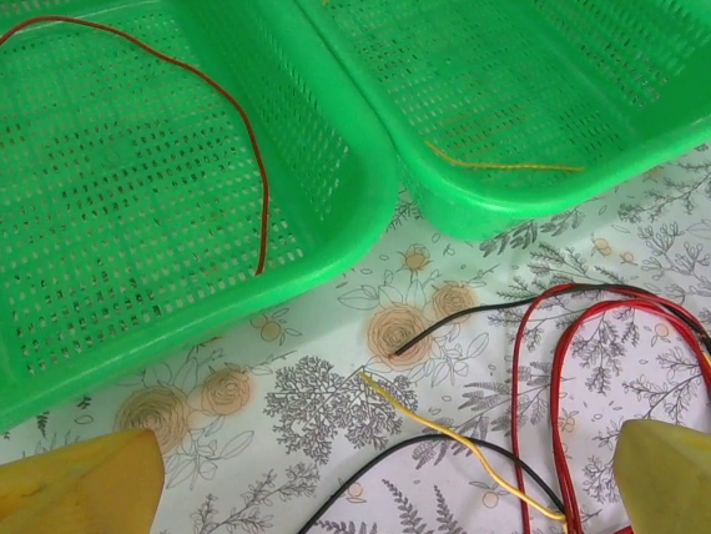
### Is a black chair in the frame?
no

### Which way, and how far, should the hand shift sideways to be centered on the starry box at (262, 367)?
not found

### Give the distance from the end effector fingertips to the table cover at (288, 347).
about 8.0 inches

